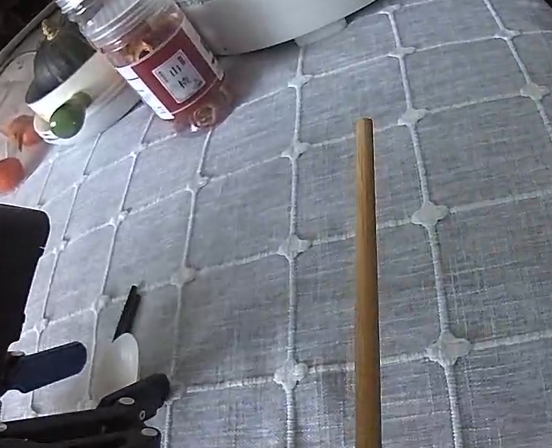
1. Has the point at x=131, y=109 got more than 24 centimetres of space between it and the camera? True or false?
true
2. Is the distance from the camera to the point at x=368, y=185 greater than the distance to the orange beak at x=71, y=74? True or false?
no orange beak in this image
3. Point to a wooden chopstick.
x=365, y=351
